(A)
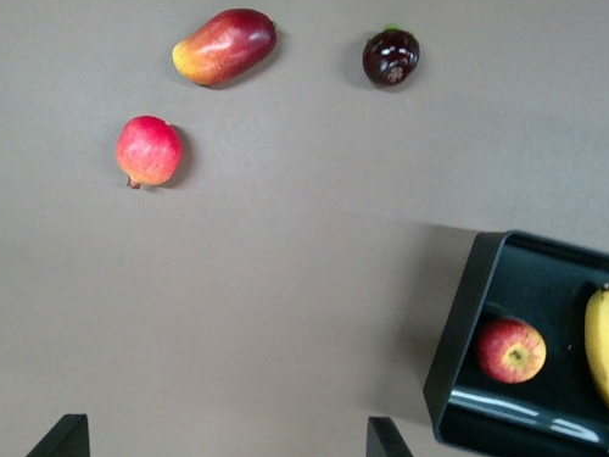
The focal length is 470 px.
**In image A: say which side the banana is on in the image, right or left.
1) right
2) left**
1

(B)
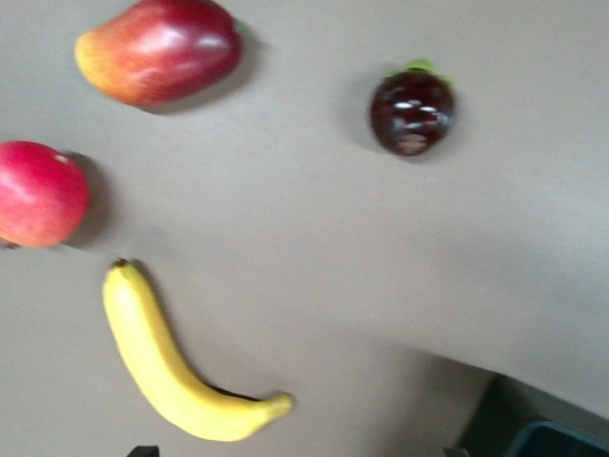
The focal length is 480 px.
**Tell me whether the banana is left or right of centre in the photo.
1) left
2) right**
1

